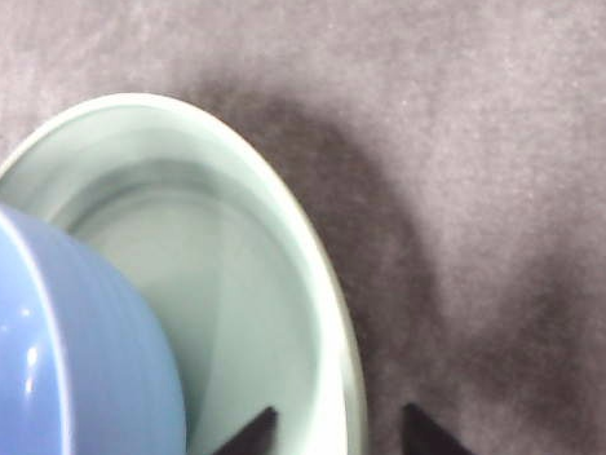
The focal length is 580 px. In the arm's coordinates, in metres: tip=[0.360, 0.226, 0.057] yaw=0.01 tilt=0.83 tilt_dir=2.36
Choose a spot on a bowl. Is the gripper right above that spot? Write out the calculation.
Bowl: pixel (16, 389)
Spot straight below the gripper: (341, 425)
Offset right in the image: about -0.126 m
Offset up in the image: about 0.006 m
Image right, in the arm's axes = (cos(yaw), sin(yaw)) = (cos(0.01), sin(0.01)) = (1.000, 0.010)
Image up, in the arm's axes = (-sin(yaw), cos(yaw)) = (-0.010, 1.000)
Move = offset right * image right + offset up * image up = -0.126 * (1.000, 0.010) + 0.006 * (-0.010, 1.000) = (-0.126, 0.005) m
Goal = tip + move = (0.360, 0.226) + (-0.126, 0.005) = (0.234, 0.231) m
Length of the move = sqrt((-0.126)^2 + 0.005^2) = 0.126 m
Lined up (within 0.02 m)? 0.126 >= 0.02, so no
